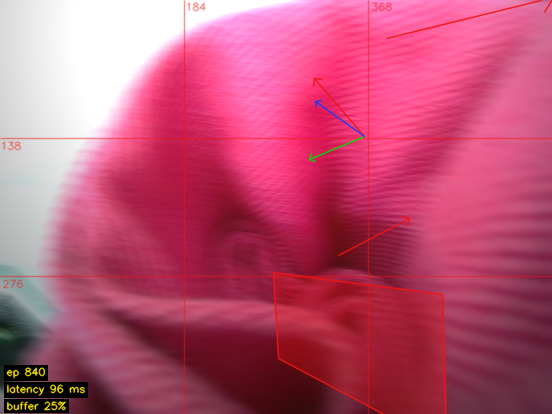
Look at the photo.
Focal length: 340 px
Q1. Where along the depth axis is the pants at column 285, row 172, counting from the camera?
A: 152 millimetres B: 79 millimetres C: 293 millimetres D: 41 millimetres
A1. B: 79 millimetres

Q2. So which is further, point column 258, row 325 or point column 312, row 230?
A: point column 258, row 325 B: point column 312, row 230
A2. B: point column 312, row 230

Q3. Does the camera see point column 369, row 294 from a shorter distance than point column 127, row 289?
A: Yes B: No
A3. B: No

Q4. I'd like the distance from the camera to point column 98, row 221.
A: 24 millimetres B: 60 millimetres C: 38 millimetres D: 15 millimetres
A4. B: 60 millimetres

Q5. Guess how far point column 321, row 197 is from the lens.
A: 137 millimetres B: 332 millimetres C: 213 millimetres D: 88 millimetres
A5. D: 88 millimetres

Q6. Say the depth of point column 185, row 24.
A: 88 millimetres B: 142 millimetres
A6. A: 88 millimetres

